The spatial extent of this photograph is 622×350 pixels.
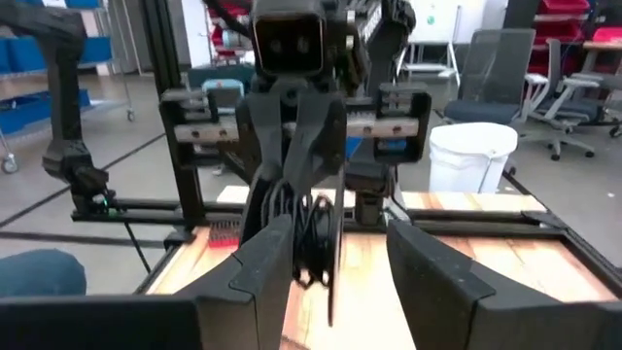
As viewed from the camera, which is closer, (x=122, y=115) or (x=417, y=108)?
(x=417, y=108)

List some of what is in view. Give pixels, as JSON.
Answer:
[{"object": "coil", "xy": [313, 242]}]

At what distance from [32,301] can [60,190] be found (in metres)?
3.087

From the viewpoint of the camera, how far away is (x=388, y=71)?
532mm

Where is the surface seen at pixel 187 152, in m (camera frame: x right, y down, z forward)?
(-0.094, -0.018, 0.236)

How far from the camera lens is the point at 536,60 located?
328.7cm

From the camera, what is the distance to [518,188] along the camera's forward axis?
7.807ft

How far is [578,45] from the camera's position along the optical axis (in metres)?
3.170

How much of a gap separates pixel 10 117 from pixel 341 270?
144.71 inches

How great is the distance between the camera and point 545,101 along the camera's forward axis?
2937mm

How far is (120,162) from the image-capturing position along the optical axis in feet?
9.497

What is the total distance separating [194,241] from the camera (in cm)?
61.0

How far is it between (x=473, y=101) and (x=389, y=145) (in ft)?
9.264

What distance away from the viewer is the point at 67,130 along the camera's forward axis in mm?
621

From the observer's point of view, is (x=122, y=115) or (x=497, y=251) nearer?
(x=497, y=251)

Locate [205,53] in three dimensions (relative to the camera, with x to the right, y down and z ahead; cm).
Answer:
(-131.7, -150.5, 385.0)

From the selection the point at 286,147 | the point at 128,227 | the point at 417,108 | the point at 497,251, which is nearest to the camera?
the point at 286,147

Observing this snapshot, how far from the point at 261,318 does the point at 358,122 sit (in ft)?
0.561
